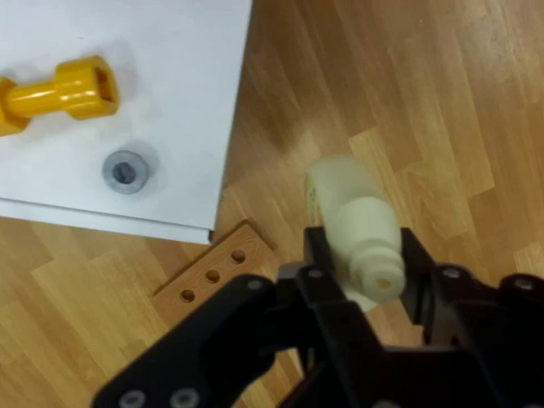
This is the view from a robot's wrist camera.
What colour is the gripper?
The gripper is black.
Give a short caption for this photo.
Gripper holding an object above a floor
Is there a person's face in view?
No, there isn't.
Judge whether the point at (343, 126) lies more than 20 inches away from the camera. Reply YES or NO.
NO
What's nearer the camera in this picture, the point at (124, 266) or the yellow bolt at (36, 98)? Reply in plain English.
Closer: the yellow bolt at (36, 98)
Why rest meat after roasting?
Resting lets the juices settle, so less liquid runs out when the meat is cut.
